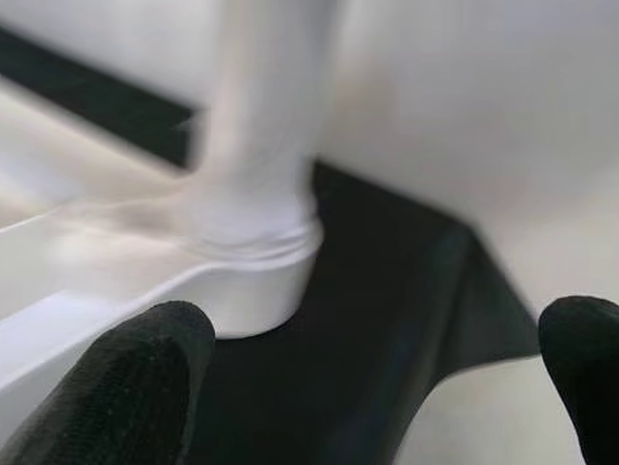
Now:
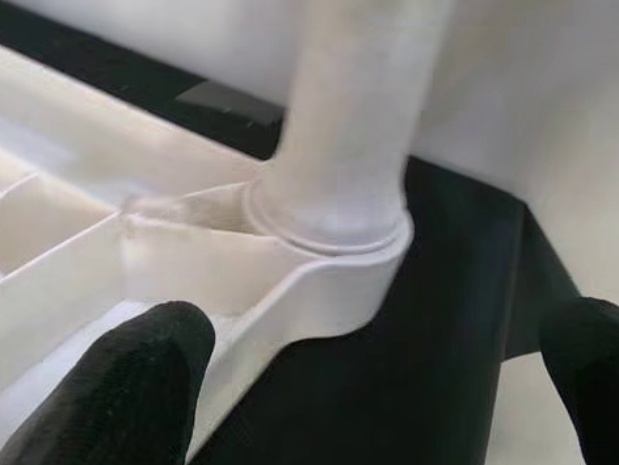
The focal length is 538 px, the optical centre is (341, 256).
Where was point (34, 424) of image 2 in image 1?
on the gripper
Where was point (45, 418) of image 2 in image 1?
on the gripper
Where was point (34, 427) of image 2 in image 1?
on the gripper
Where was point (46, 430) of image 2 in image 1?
on the gripper
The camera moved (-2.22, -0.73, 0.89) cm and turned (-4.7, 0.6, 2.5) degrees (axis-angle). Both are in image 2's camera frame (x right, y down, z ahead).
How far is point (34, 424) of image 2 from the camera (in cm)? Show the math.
Match in image 1: it moves with the camera, so can't triangulate
Estimated depth ≈ 6.2 cm
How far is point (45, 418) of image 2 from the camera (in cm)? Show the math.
Match in image 1: it moves with the camera, so can't triangulate
Estimated depth ≈ 6.3 cm
